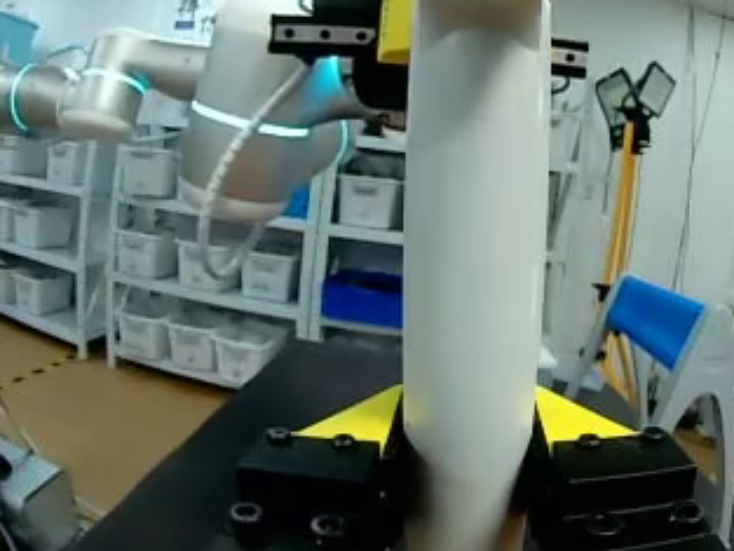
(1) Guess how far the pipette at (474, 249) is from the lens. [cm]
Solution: 8.2 cm
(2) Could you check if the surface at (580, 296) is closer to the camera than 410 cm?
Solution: yes
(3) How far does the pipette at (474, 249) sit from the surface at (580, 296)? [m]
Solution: 2.791 m
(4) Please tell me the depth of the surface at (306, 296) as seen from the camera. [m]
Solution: 2.320 m
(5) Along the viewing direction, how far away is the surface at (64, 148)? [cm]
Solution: 242.8 cm
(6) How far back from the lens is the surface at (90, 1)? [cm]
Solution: 290.5 cm
